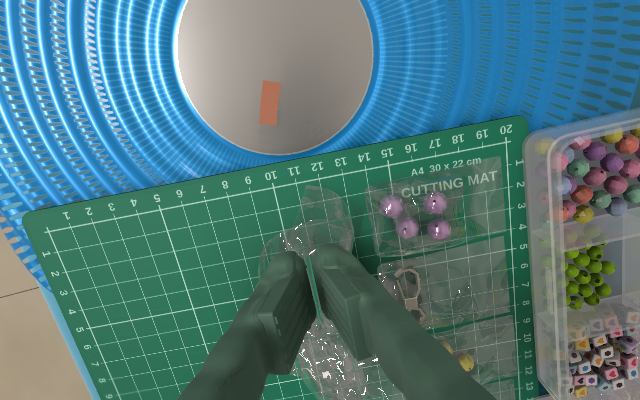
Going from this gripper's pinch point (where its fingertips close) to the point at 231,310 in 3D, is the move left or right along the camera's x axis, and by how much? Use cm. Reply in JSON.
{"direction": "left", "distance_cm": 3.9}

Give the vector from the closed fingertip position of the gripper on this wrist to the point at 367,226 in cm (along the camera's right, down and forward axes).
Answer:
(2.4, -2.3, 0.5)

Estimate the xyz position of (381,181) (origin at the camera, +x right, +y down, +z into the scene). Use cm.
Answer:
(2.6, -0.8, 17.3)

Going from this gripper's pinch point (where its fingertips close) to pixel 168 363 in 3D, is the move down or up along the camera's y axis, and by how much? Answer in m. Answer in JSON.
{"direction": "down", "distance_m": 0.046}

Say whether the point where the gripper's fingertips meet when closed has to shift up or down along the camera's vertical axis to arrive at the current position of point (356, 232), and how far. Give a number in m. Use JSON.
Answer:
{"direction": "up", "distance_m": 0.020}

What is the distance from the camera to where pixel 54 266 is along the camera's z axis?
18.0 centimetres

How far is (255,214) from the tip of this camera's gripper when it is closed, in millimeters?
38

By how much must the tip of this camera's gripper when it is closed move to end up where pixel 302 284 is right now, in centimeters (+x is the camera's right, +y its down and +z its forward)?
(-0.4, -0.1, -1.4)

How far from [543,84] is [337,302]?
12.2 cm

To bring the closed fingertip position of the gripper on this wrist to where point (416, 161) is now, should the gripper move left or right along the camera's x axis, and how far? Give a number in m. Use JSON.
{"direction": "right", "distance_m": 0.044}

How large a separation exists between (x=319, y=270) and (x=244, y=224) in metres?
0.042

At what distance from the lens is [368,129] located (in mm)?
169

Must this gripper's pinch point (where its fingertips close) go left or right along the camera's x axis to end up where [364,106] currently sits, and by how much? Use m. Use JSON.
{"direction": "right", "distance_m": 0.021}

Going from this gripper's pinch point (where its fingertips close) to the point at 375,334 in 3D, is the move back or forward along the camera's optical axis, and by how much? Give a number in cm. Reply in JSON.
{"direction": "back", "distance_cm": 5.1}

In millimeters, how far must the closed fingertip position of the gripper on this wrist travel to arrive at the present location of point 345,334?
37

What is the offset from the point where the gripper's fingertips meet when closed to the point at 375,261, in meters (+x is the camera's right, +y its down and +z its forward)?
(0.028, -0.006, 0.011)

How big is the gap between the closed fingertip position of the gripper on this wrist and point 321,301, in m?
0.012

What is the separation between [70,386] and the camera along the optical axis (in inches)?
43.35

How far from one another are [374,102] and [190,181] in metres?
0.084

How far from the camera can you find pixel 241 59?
0.160 m
